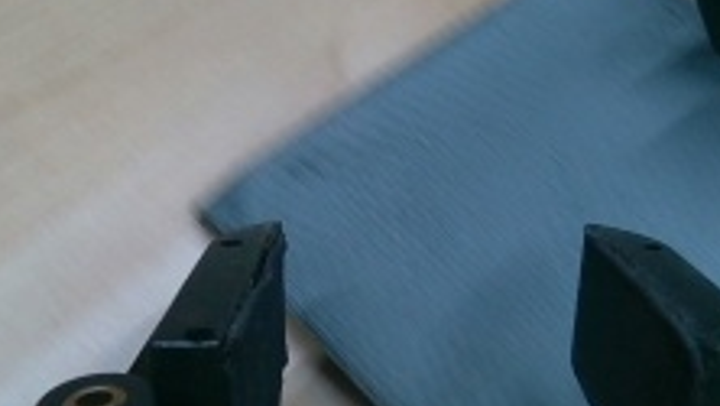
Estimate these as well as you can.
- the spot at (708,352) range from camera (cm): 6.6
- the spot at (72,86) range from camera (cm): 14.6
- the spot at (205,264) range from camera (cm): 8.6
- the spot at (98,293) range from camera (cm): 12.3
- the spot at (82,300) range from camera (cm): 12.2
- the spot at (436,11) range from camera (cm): 16.6
